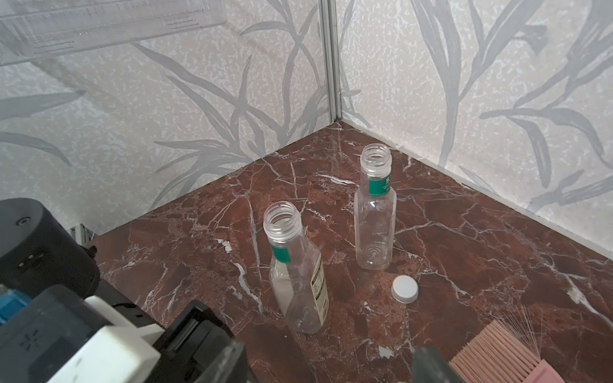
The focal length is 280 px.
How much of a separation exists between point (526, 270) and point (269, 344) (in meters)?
0.414

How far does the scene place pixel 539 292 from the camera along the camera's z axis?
0.391m

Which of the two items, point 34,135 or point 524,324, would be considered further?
point 34,135

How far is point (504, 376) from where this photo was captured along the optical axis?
0.318m

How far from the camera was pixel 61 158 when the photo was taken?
61.3 centimetres

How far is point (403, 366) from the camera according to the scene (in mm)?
354

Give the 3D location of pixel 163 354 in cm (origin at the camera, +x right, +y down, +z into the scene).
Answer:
(-8.4, 9.1, 17.3)

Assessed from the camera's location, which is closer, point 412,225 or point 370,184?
point 370,184

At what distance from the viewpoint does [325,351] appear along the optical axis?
38.5 centimetres

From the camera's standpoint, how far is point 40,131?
580 mm

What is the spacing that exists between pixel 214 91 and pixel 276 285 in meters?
0.528

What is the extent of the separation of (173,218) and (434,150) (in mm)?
625

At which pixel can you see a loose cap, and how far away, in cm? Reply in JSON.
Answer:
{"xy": [405, 288], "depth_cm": 41.9}

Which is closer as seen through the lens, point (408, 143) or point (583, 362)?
point (583, 362)

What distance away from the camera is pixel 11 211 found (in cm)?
17.5

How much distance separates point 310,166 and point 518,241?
1.518ft

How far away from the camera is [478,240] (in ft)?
1.553

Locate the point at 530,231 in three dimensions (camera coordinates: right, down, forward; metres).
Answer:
(0.401, 0.067, 0.469)
